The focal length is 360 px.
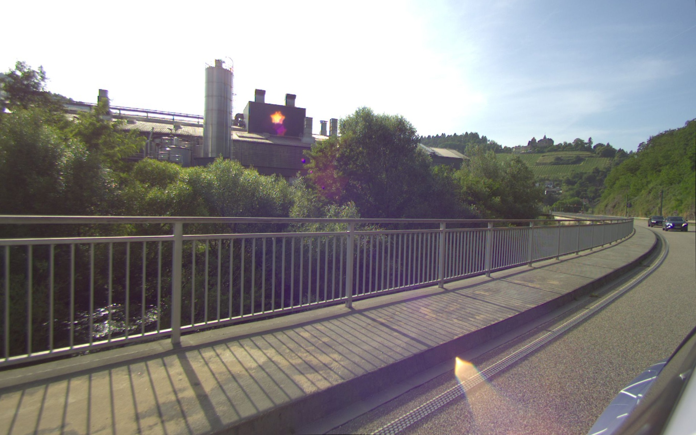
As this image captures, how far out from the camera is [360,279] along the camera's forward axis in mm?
24352

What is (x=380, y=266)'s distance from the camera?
24.5 metres

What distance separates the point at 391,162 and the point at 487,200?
2552 centimetres

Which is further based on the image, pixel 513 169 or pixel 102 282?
pixel 513 169

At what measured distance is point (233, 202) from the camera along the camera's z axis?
76.2 ft

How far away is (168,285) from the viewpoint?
1903 cm

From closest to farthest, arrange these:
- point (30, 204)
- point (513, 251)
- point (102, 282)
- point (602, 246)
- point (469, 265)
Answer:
point (469, 265)
point (513, 251)
point (602, 246)
point (30, 204)
point (102, 282)

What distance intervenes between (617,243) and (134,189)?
79.8 ft

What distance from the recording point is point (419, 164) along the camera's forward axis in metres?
34.0

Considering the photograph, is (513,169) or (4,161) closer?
(4,161)

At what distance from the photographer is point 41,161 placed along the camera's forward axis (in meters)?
17.3

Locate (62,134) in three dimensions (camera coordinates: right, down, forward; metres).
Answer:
(-16.22, -4.37, 20.78)

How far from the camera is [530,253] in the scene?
9.19m

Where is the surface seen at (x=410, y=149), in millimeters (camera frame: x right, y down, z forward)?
(6480, -5901, 34763)

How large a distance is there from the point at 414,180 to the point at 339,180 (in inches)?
310

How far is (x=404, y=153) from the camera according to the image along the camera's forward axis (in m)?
34.0

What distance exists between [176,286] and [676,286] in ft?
59.0

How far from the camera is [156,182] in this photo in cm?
2318

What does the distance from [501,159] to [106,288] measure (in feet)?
227

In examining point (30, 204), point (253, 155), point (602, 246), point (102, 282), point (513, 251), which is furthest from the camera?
point (253, 155)

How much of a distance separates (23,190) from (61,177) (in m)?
1.52

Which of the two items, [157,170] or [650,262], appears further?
[157,170]

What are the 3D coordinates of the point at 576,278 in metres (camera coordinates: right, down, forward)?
(5.05, 1.36, 7.80)
